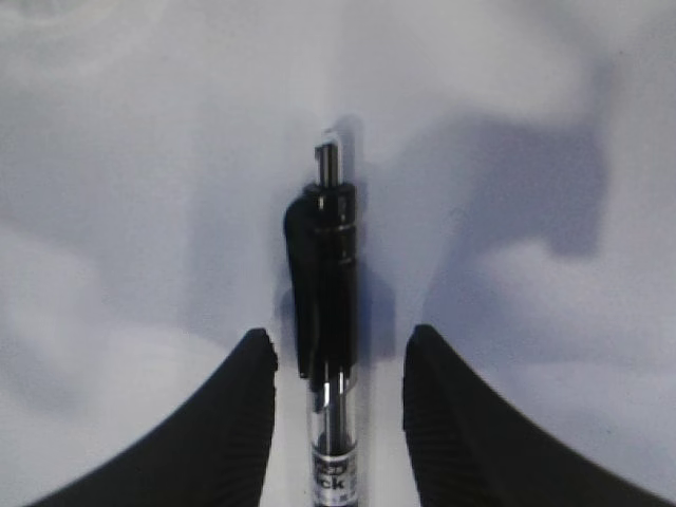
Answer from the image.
<question>depth of the pen at 331,275</question>
<answer>11 cm</answer>
<question>Guess how far the point at 87,427 is from the lens.</question>
<answer>14 cm</answer>
<question>Compare the depth of the point at 583,481 and the point at 318,77; which is closer to the camera?</question>
<answer>the point at 583,481</answer>
<question>What's the range from the camera to the point at 39,23?</question>
<answer>11 cm</answer>
